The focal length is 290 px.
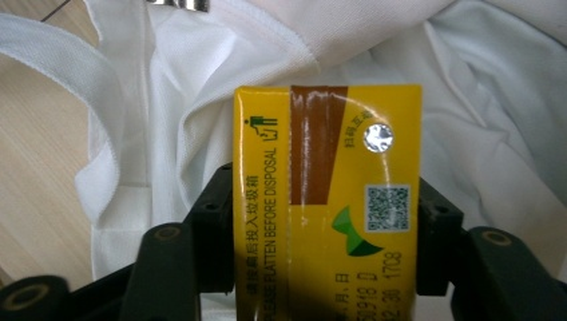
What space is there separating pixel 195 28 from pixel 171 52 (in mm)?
17

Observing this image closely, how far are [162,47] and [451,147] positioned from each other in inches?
6.14

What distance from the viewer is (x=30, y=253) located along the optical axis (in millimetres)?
161

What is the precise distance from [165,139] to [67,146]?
2.84 inches

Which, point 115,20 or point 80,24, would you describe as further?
point 80,24

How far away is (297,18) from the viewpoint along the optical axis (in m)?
0.119

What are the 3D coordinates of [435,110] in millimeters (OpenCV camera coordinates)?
(83, -28, 157)

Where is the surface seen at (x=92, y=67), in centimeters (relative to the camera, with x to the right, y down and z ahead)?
(-7.3, -3.6, 11.2)

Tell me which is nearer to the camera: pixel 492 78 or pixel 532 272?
pixel 532 272

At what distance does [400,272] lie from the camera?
66mm

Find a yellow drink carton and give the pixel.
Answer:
(328,194)

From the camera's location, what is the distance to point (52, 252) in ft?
0.530

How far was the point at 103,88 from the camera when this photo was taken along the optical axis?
0.372 feet

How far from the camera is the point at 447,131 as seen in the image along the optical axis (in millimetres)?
155

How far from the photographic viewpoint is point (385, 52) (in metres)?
0.154

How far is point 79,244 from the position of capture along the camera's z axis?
0.530ft

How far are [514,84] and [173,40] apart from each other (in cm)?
17.1

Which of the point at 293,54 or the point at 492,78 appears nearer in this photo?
the point at 293,54
